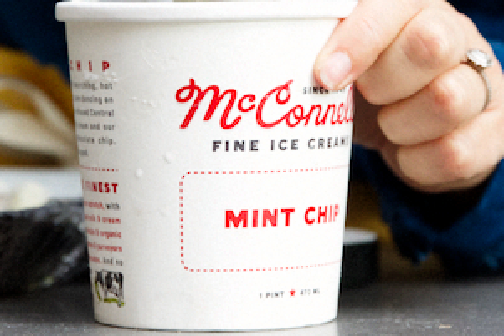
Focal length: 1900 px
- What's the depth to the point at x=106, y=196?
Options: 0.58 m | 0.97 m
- 0.58 m
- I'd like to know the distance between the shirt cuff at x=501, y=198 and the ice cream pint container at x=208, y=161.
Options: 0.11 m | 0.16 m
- 0.16 m
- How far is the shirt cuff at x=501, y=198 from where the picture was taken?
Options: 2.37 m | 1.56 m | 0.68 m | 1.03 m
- 0.68 m
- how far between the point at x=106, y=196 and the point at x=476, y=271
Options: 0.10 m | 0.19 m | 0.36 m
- 0.19 m
